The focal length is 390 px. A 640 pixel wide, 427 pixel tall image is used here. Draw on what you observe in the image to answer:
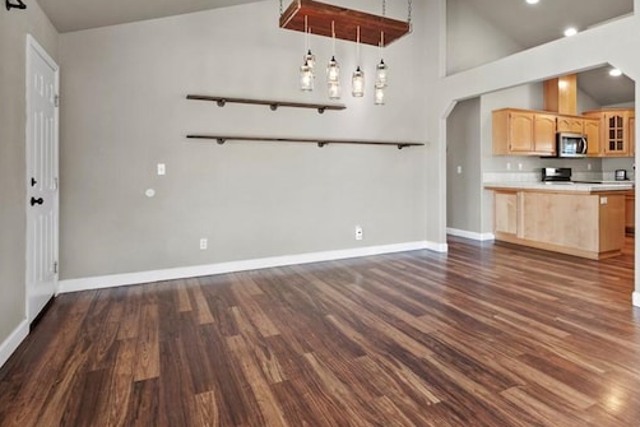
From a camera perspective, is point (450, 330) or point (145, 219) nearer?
point (450, 330)

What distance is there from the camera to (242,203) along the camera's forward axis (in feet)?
15.1

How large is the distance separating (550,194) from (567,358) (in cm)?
382

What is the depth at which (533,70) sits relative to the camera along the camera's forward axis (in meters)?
3.86

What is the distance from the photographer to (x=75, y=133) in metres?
3.96

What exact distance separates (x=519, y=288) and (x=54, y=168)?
14.8ft

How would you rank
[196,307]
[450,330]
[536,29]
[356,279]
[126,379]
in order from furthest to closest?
[536,29], [356,279], [196,307], [450,330], [126,379]

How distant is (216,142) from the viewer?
4436mm

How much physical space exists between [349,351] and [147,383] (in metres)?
1.18

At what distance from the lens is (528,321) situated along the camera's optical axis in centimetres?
288

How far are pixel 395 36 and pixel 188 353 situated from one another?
2.89m

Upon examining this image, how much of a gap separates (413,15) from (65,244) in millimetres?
5116

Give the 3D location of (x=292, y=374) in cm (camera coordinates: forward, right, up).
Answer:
(231, -15, -92)

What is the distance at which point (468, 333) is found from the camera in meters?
2.74

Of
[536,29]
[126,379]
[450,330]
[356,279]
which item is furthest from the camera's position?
[536,29]

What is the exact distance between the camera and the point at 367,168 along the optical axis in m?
5.26

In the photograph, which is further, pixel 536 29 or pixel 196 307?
pixel 536 29

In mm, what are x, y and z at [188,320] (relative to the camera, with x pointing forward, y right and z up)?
(3221, -1023, -836)

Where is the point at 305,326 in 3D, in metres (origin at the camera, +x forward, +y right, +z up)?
(2.99, -0.10, -0.84)

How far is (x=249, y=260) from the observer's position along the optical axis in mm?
4706

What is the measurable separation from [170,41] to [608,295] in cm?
504

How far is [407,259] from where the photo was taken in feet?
16.7

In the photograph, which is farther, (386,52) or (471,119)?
(471,119)
